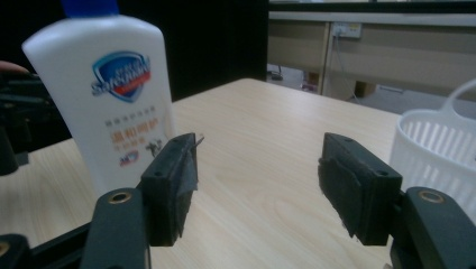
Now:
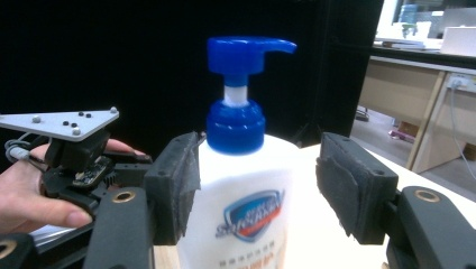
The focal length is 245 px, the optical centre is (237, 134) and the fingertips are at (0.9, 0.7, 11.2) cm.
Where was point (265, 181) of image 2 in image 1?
[124, 41]
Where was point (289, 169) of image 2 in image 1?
[146, 35]
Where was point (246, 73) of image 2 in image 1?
out of view
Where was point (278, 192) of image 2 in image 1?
[142, 56]
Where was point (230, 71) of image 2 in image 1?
out of view
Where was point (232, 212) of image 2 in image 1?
[101, 68]
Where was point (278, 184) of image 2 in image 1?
[139, 47]
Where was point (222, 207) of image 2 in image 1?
[90, 63]
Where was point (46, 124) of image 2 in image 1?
out of view
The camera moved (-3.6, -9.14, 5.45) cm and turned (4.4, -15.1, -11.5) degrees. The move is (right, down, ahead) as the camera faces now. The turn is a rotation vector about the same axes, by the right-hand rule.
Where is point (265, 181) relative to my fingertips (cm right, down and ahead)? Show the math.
Match in image 1: (124, 41)
Lens distortion: small
With the camera's turn undone = (124, 41) rotated by (-4.4, 15.1, 11.5) degrees = (213, 55)
Disparity in y = 55 - 181 = -126 px
Pixels from centre = 55 - 134 = -79 px
Depth = (focal length × move down - pixels from centre × move ahead) / disparity = (245 × (-9.14) - (-79) × 5.45) / (-126) = (-2239.3 - (-430.55)) / (-126) = -1808.75 / (-126) = 14.4 cm
Right of the camera = (x - centre x) × depth / focal length = (265 - 237) × 14.4 / 245 = 1.6 cm
Down from the camera = (y - centre y) × depth / focal length = (181 - 134) × 14.4 / 245 = 2.8 cm
Offset = (right, down, depth) - fingertips = (1.6, 2.8, 14.4) - (0.9, 0.7, 11.2) = (0.7, 2.1, 3.2) cm
Is that point where the fingertips would close? no
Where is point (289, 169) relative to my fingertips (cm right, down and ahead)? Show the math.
Match in image 1: (146, 35)
Lens distortion: small
With the camera's turn undone = (146, 35) rotated by (-4.4, 15.1, 11.5) degrees = (233, 52)
Disparity in y = 52 - 169 = -117 px
Pixels from centre = 52 - 134 = -82 px
Depth = (focal length × move down - pixels from centre × move ahead) / disparity = (245 × (-9.14) - (-82) × 5.45) / (-117) = (-2239.3 - (-446.9)) / (-117) = -1792.4 / (-117) = 15.3 cm
Right of the camera = (x - centre x) × depth / focal length = (289 - 237) × 15.3 / 245 = 3.2 cm
Down from the camera = (y - centre y) × depth / focal length = (169 - 134) × 15.3 / 245 = 2.2 cm
Offset = (right, down, depth) - fingertips = (3.2, 2.2, 15.3) - (0.9, 0.7, 11.2) = (2.3, 1.5, 4.1) cm
Is that point where the fingertips would close? no
